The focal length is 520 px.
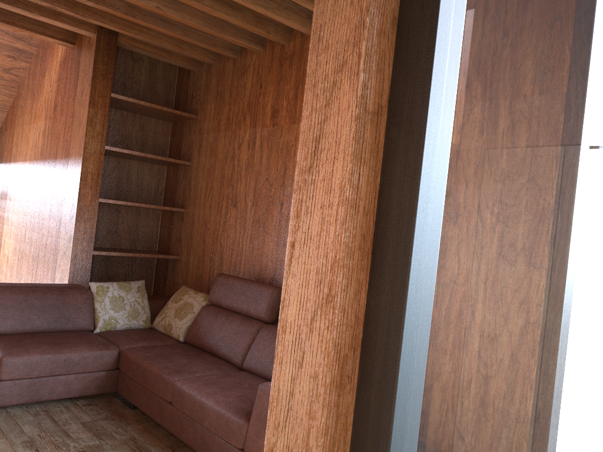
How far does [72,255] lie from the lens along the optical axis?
11.9ft

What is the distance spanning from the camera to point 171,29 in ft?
11.3

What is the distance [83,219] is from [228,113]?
1.28m

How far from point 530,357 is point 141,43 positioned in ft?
12.9

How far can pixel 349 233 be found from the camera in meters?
0.62

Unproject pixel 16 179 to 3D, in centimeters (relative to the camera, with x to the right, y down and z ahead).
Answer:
(-274, -46, 486)

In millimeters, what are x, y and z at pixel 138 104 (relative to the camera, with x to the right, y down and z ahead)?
(-1278, -929, 3894)

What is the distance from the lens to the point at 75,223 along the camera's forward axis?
362 cm

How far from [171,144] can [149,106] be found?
57 centimetres

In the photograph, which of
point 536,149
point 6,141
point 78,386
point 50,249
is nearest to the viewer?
point 536,149

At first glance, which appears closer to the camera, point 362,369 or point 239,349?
point 362,369

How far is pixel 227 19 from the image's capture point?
10.2ft

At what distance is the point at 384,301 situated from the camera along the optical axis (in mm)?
631

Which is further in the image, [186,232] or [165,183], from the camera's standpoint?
[165,183]

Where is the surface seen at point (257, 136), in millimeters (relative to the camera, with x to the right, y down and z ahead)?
(-363, -635, 3571)

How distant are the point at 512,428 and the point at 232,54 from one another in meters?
3.63

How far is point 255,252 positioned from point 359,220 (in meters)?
2.88

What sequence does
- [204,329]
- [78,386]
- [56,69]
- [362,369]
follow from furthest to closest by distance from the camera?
[56,69]
[204,329]
[78,386]
[362,369]

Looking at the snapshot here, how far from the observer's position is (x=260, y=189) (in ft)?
11.5

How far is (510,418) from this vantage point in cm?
53

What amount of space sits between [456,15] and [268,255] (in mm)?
2812

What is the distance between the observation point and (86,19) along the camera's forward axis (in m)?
3.36

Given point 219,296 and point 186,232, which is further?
point 186,232
